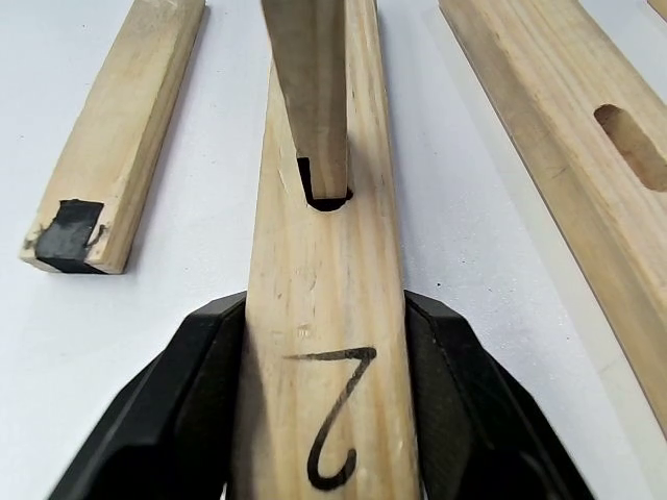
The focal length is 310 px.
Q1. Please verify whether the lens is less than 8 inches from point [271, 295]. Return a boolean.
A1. true

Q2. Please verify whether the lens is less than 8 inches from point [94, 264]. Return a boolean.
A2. true

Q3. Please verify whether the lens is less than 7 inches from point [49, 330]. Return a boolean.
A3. true

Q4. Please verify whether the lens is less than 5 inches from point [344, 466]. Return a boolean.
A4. true

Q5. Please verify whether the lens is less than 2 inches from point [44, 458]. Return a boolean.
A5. false

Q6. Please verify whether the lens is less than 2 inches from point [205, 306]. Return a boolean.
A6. false

